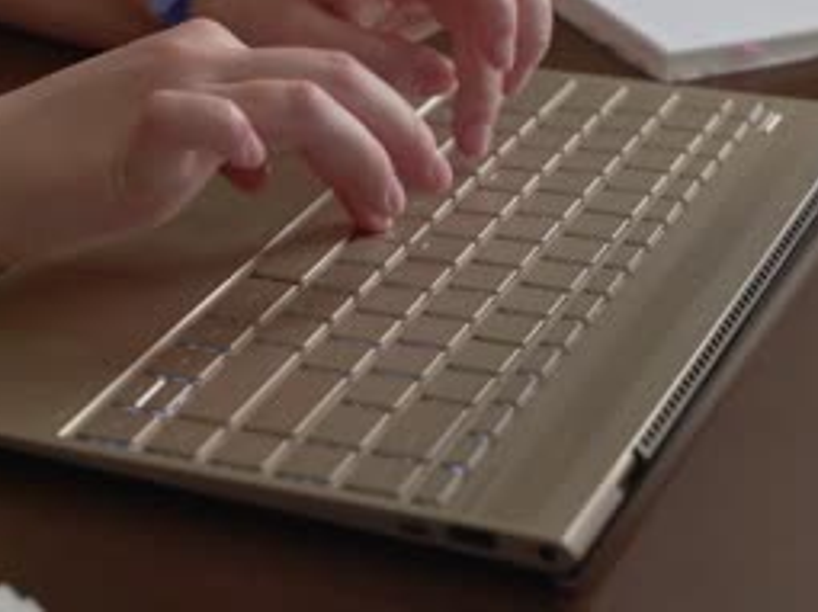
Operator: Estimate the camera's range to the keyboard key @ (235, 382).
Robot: about 85.3 centimeters
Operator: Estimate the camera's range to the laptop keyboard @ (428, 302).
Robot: about 88.7 centimeters
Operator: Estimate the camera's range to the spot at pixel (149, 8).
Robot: about 116.4 centimeters
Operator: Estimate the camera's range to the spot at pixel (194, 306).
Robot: about 89.4 centimeters
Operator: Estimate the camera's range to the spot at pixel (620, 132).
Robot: about 99.4 centimeters
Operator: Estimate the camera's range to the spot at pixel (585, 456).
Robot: about 80.8 centimeters
